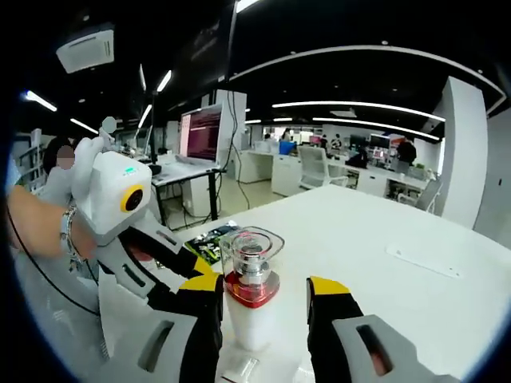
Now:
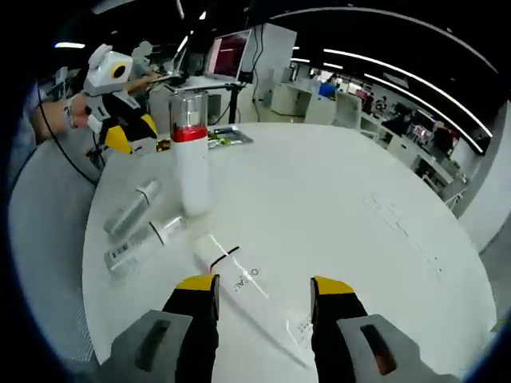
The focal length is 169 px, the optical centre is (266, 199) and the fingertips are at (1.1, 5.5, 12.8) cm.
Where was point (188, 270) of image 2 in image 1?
out of view
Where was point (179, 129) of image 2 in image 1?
[254, 299]
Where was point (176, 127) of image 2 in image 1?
[248, 294]
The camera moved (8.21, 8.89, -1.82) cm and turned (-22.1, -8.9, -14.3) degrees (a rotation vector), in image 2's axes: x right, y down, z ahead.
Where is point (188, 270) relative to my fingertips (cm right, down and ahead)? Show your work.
In image 1: out of view, so can't triangulate
Depth by eye: about 16.6 cm
Right of the camera: about -8.9 cm
Down from the camera: about 8.1 cm
Offset = (right, down, depth) - fingertips = (-8.9, 8.1, 16.6) - (1.1, 5.5, 12.8) = (-10.0, 2.6, 3.8) cm
Would closing now pinch that exact spot? no
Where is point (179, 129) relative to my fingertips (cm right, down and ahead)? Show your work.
In image 1: (254, 299)
Lens distortion: too large to triangulate
Depth by eye: about 13.9 cm
Right of the camera: about -8.5 cm
Down from the camera: about -6.9 cm
Offset = (right, down, depth) - fingertips = (-8.5, -6.9, 13.9) - (1.1, 5.5, 12.8) = (-9.6, -12.4, 1.1) cm
Would closing now pinch that exact spot? no
